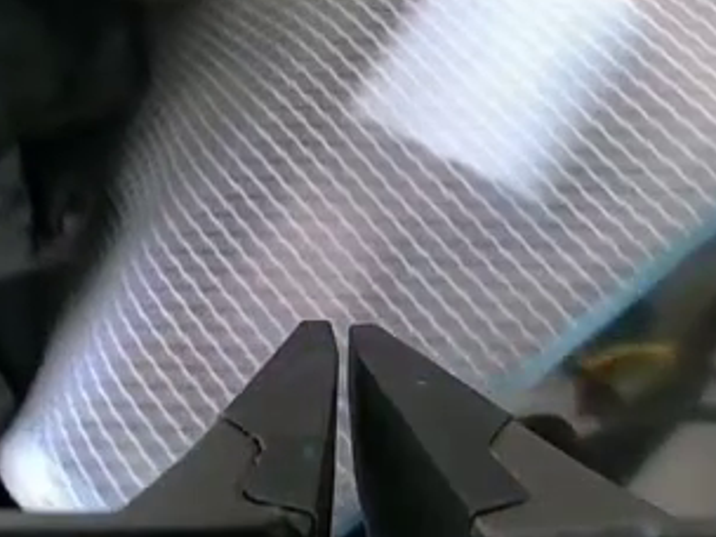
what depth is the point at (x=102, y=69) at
17.2 cm
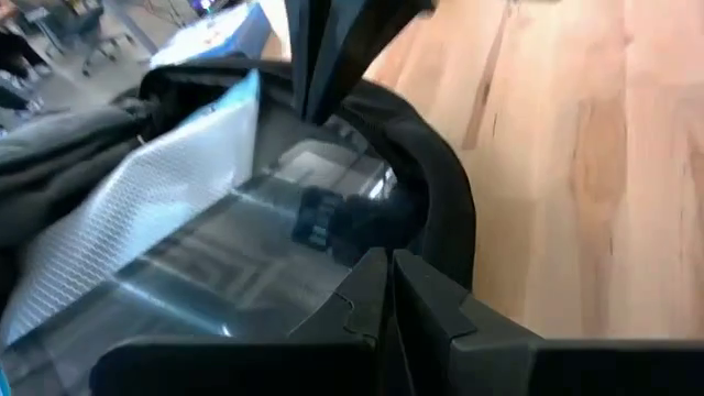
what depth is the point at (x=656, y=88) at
23.8 cm
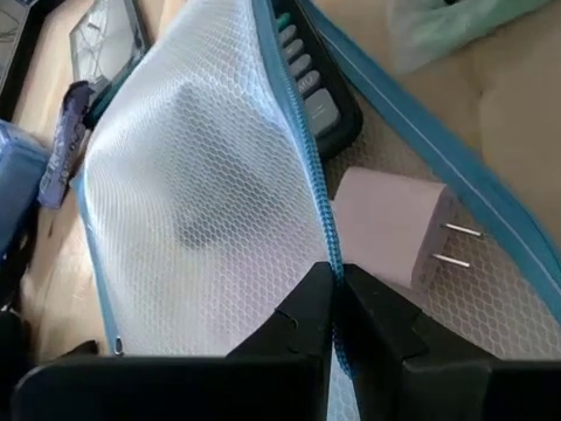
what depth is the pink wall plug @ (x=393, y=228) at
14.9 cm
